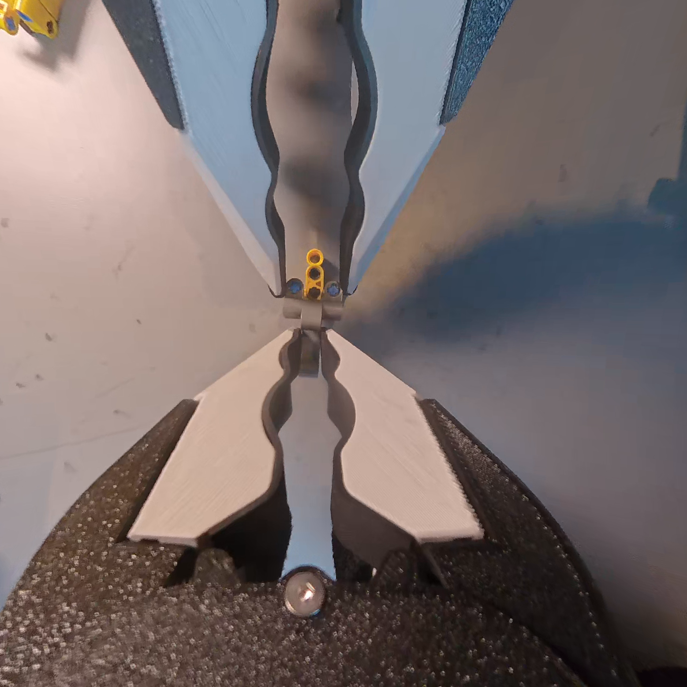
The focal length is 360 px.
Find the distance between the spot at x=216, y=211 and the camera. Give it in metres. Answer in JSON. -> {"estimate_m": 0.163}
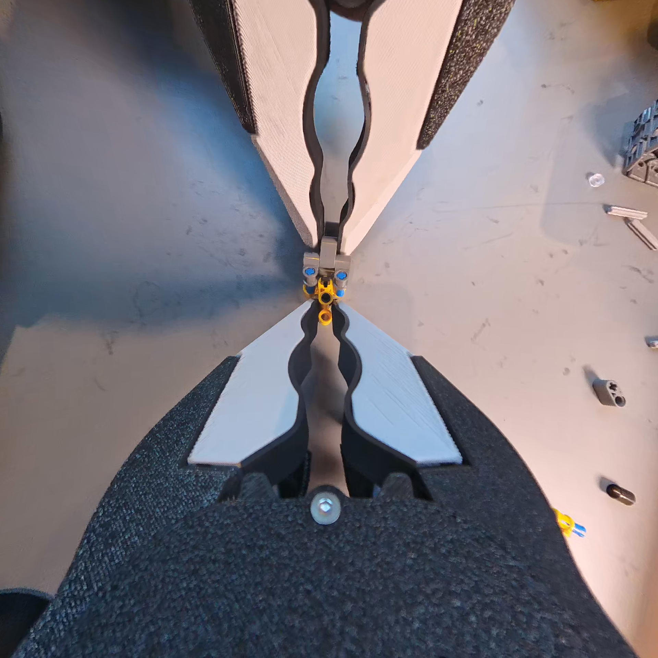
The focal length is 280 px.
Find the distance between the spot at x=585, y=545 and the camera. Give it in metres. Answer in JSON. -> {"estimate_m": 0.146}
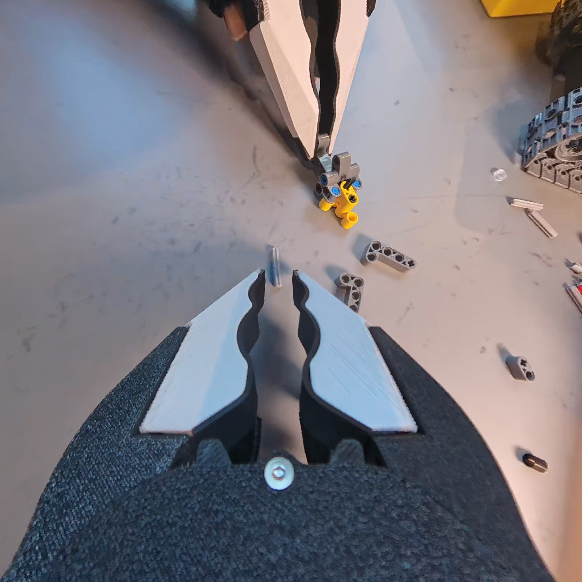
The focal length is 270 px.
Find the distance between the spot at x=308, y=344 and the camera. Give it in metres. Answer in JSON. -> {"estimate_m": 0.106}
